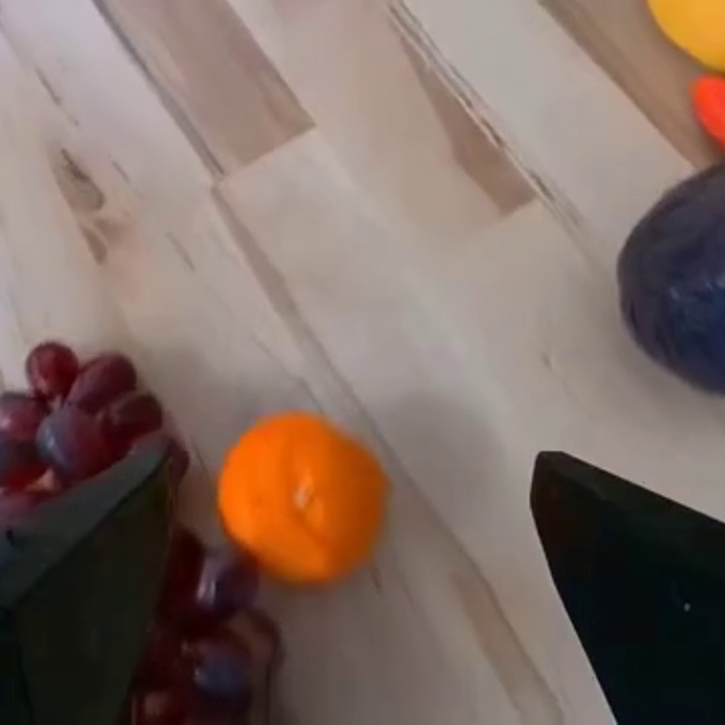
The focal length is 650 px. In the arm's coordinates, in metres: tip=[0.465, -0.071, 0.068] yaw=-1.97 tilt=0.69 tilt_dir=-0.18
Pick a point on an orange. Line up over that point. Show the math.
Orange: at (301, 480)
Where the gripper would land: (390, 517)
Offset right in the image ~ -0.021 m
Offset up in the image ~ 0.008 m
Image right, in the arm's axes = (cos(yaw), sin(yaw)) = (cos(-1.97), sin(-1.97)) = (-0.389, -0.921)
Image up, in the arm's axes = (-sin(yaw), cos(yaw)) = (0.921, -0.389)
Move = offset right * image right + offset up * image up = -0.021 * (-0.389, -0.921) + 0.008 * (0.921, -0.389) = (0.016, 0.016) m
Goal = tip + move = (0.465, -0.071) + (0.016, 0.016) = (0.481, -0.055) m
Distance to move = sqrt(0.016**2 + 0.016**2) = 0.023 m
Lined up to begin with (within 0.02 m)? 0.023 >= 0.02, so no
